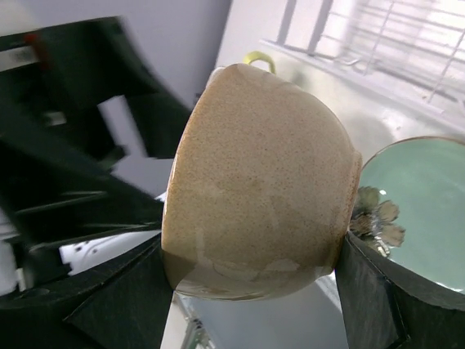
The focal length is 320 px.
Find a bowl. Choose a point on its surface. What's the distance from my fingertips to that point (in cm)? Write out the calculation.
Where the fingertips would meet: at (256, 234), depth ≈ 14.9 cm
Bowl: at (262, 187), depth ≈ 11.3 cm
Ahead = object depth - fingertip depth = 11.3 - 14.9 = -3.6 cm
Right of the fingertips ≈ 0.3 cm
Down from the fingertips ≈ -2.1 cm
Distance = √(ahead² + right² + down²) = √((-3.6)² + 0.3² + (-2.1)²) = 4.2 cm
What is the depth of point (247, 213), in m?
0.112
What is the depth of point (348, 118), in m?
0.439
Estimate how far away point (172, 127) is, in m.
0.233
